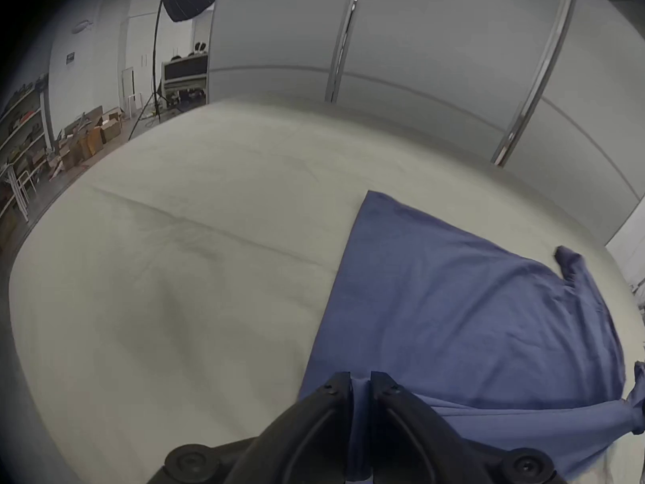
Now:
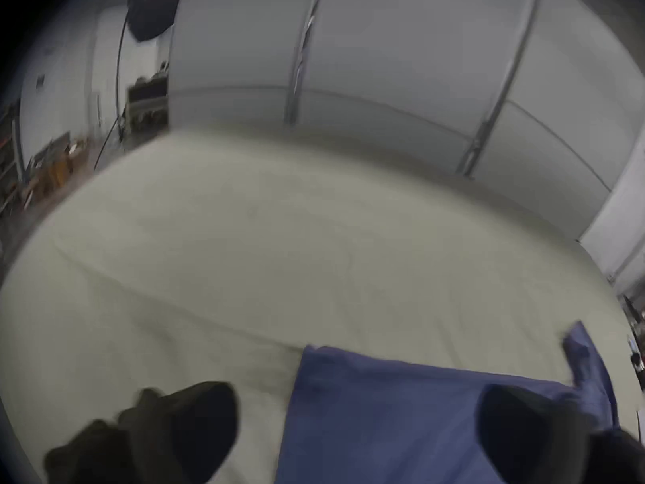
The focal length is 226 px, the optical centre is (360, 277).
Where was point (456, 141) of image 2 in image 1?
[490, 133]
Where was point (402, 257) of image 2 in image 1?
[432, 215]
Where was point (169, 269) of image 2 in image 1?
[220, 202]
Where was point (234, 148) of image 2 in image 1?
[280, 118]
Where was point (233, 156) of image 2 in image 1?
[279, 123]
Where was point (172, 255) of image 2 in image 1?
[223, 192]
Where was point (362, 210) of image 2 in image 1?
[398, 175]
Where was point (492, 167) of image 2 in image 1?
[525, 162]
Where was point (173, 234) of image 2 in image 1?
[224, 177]
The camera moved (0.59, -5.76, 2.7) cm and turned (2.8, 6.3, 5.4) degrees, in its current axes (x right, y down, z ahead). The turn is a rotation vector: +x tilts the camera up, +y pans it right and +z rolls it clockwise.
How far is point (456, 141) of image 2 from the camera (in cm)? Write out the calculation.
Same point in image 1: (490, 133)
Lens distortion: too large to triangulate
Estimated depth ≈ 101.0 cm
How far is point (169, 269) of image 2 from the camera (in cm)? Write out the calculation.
Same point in image 1: (220, 202)
Lens distortion: too large to triangulate
Estimated depth ≈ 20.1 cm
